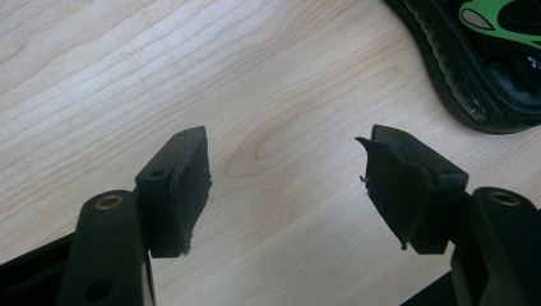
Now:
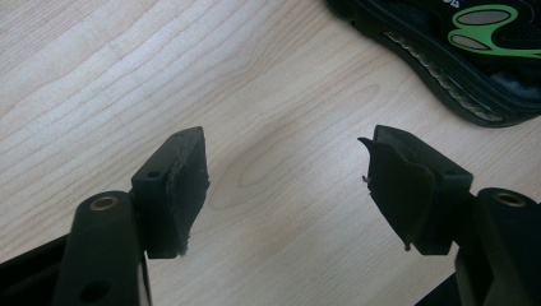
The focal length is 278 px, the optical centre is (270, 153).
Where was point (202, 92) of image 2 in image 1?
[226, 63]
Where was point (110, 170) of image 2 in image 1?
[132, 132]
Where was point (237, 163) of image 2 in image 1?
[255, 135]
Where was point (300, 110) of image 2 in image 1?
[320, 87]
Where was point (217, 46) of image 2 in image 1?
[244, 20]
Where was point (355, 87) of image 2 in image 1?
[375, 68]
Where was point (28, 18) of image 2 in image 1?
out of view
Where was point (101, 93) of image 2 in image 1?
[129, 57]
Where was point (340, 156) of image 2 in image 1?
[356, 135]
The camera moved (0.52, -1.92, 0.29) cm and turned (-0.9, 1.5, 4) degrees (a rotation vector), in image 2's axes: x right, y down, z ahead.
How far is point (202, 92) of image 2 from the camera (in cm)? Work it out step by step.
Match in image 1: (226, 63)
Lens distortion: small
With the camera's turn undone = (226, 63) rotated by (0.9, -1.5, -4) degrees = (212, 61)
Shift in y = 61 − 92 = -31 px
Pixels from centre = 61 − 153 = -92 px
Depth = (focal length × move down − pixels from centre × move ahead) ÷ shift = (278 × (-1.92) − (-92) × 0.29) ÷ (-31) = (-533.76 − (-26.68)) ÷ (-31) = -507.08 ÷ (-31) = 16.4 cm
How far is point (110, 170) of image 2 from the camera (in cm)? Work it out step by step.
Match in image 1: (132, 132)
Lens distortion: small
With the camera's turn undone = (132, 132) rotated by (0.9, -1.5, -4) degrees = (121, 137)
Shift in y = 137 − 170 = -33 px
Pixels from centre = 137 − 153 = -16 px
Depth = (focal length × move down − pixels from centre × move ahead) ÷ shift = (278 × (-1.92) − (-16) × 0.29) ÷ (-33) = (-533.76 − (-4.64)) ÷ (-33) = -529.12 ÷ (-33) = 16.0 cm
